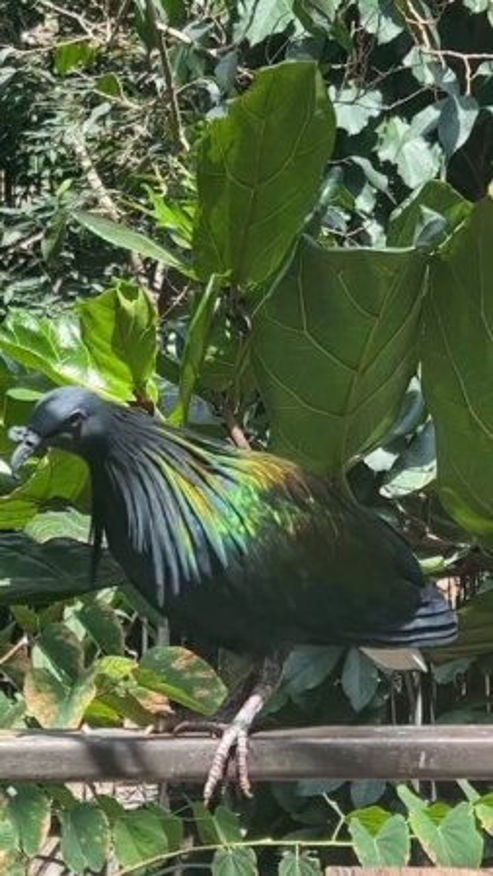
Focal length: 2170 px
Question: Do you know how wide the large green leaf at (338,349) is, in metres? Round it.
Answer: 0.13

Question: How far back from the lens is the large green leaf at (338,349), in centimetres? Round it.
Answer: 172

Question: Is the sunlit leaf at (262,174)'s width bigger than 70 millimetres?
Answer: Yep.

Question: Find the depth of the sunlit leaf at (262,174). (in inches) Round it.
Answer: 69

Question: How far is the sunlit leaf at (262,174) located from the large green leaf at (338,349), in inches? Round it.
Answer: 6

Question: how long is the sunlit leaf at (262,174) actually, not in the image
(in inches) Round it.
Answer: 7

